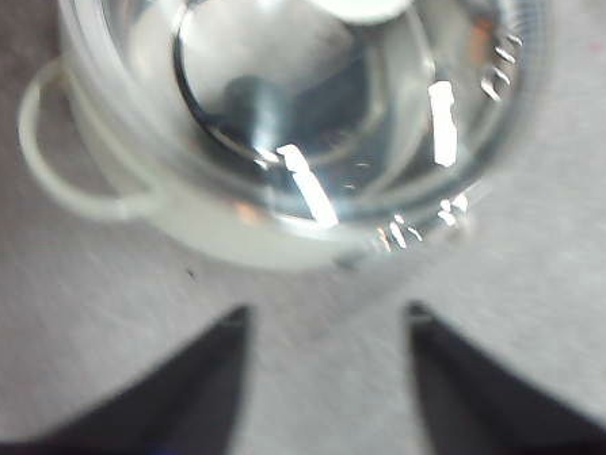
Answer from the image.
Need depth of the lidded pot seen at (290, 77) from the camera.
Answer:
Roughly 41.3 cm.
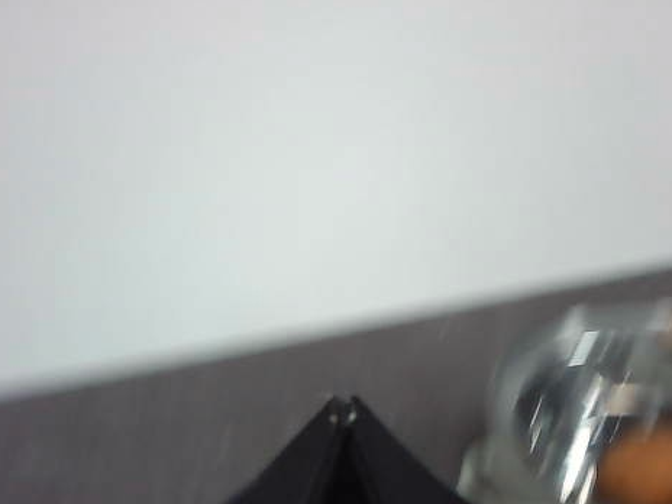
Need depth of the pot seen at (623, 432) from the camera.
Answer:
Roughly 47.0 cm.
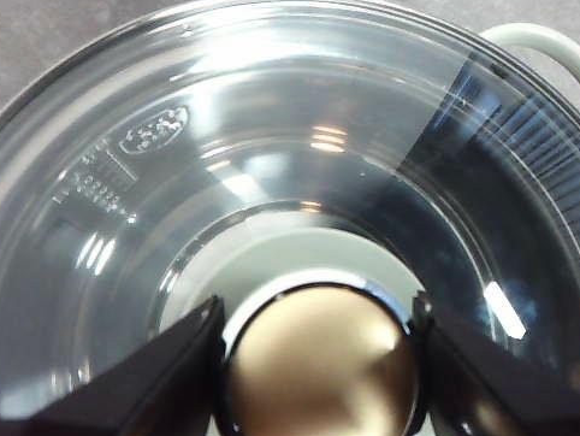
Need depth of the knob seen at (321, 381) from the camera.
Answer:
Roughly 10.8 cm.
